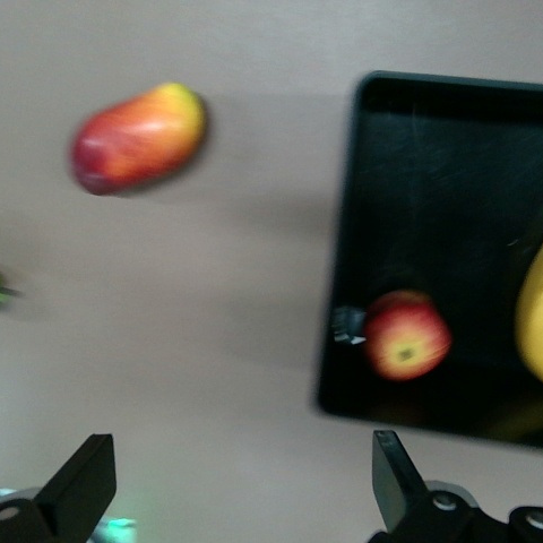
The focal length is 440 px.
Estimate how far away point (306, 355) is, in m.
0.436
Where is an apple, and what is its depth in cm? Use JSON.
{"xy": [406, 334], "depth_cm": 34.2}
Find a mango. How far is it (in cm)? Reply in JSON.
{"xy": [138, 137], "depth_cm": 32.7}
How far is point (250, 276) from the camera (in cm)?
41.4
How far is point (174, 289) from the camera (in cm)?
43.2
